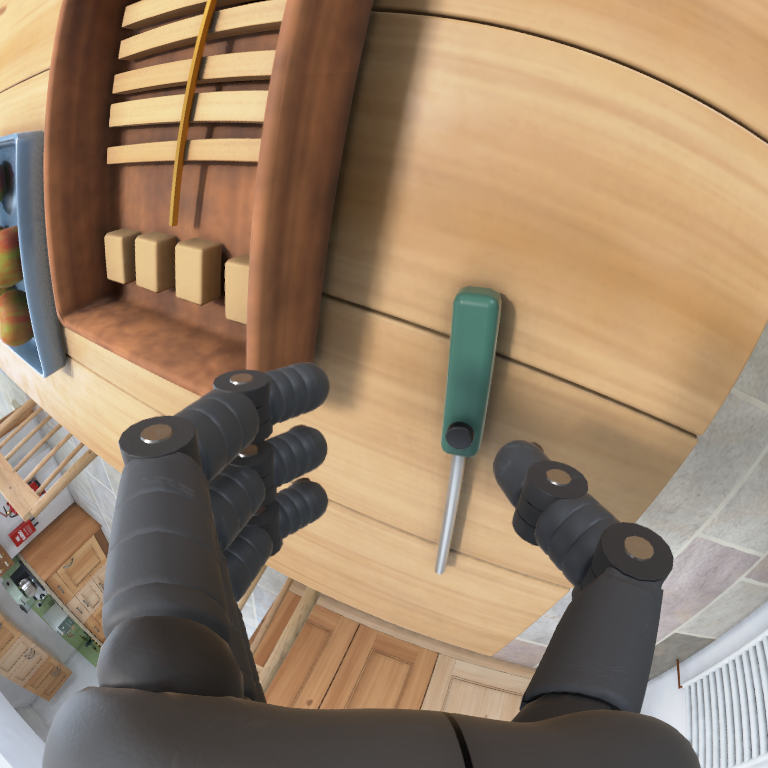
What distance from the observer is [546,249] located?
18.3 cm

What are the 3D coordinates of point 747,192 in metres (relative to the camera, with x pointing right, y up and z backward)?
(0.185, 0.098, -0.125)

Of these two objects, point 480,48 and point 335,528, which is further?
point 335,528

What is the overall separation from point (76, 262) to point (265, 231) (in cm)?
21.8

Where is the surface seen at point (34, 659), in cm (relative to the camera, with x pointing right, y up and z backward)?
(-386.8, -304.9, -239.9)

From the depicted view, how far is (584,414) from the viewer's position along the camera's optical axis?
0.216m

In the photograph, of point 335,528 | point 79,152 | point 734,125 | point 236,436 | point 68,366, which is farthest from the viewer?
point 68,366

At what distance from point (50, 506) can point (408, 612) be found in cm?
421.0

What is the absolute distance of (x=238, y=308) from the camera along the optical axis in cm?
22.7

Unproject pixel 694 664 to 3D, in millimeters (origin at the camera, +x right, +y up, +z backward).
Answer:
(1625, -1468, -1254)

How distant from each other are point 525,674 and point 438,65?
243.2cm

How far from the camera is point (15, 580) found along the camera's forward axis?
230.4 centimetres

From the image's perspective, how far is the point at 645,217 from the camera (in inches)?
6.14

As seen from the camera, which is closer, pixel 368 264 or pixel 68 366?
pixel 368 264

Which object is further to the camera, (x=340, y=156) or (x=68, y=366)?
(x=68, y=366)

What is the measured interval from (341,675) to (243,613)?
4.599 ft

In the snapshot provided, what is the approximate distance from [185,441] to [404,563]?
0.311 metres

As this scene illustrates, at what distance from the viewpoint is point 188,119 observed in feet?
0.596

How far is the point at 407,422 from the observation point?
0.262 m

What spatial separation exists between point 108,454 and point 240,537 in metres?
0.505

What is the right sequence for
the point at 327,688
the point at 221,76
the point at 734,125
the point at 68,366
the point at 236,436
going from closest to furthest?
the point at 236,436 < the point at 734,125 < the point at 221,76 < the point at 68,366 < the point at 327,688

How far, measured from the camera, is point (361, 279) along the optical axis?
22.6 centimetres

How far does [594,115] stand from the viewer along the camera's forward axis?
5.59 inches
